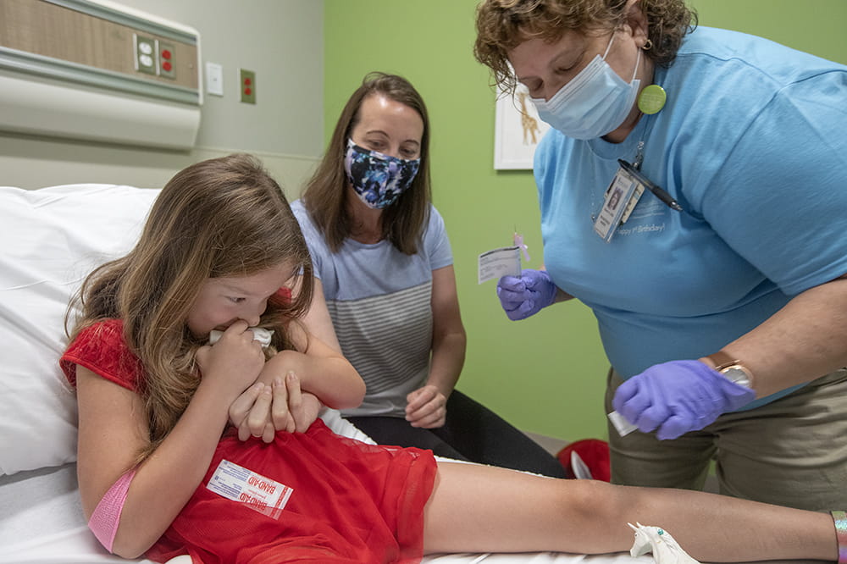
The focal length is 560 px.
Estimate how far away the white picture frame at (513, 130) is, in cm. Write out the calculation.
Endpoints: (520, 85), (518, 171)
Physical span ≈ 34.7 cm
Span in pixels = √((520 − 518)² + (171 − 85)²) = 86 px
Distance = focal length × physical span ÷ span in pixels = 560 × 34.7 ÷ 86 = 226.0 cm
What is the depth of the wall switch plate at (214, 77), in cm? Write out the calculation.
Endpoints: (213, 63), (215, 95)
Physical span ≈ 12.7 cm
Span in pixels = √((215 − 213)² + (95 − 63)²) = 32 px
Distance = focal length × physical span ÷ span in pixels = 560 × 12.7 ÷ 32 = 222.2 cm
